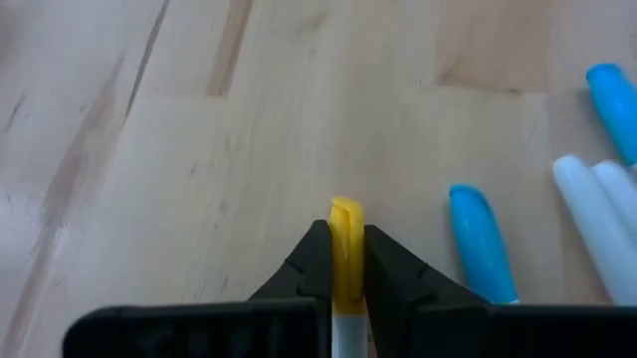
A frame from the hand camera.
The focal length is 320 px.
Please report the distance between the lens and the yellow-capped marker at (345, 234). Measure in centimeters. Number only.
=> 10.0
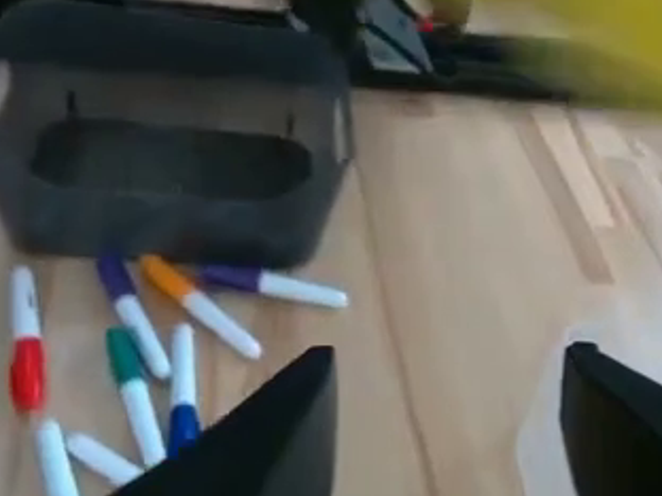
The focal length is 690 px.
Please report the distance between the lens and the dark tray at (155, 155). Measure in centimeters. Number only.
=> 46.6
